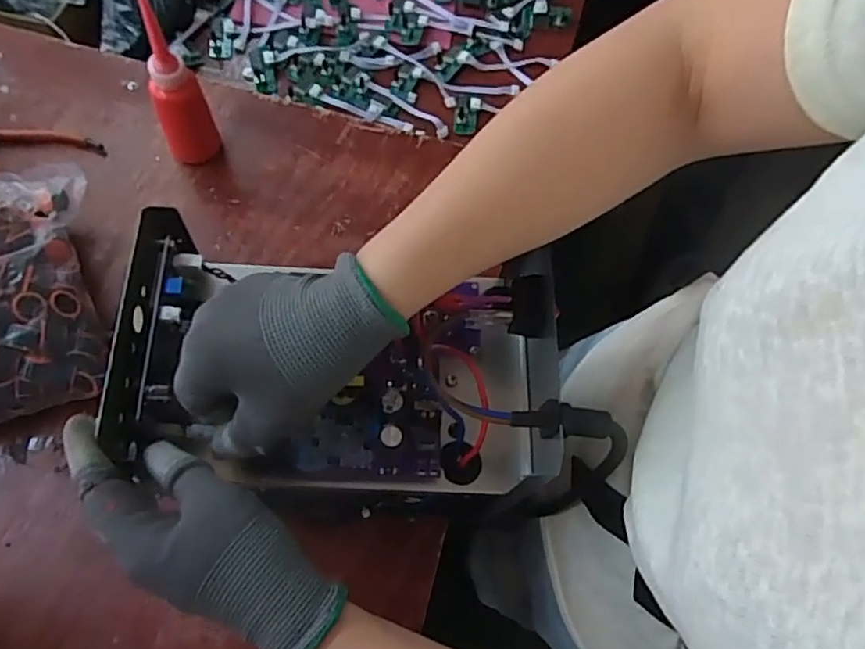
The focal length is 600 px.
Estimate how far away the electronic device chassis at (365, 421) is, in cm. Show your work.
Edge pixels: (111, 340), (559, 395)
Physical span ≈ 26.3 cm
Span in pixels = sqrt((559 - 111)^2 + (395 - 340)^2) = 451 px
Depth = focal length * physical span / span in pixels = 600 * 26.3 / 451 = 35.0 cm
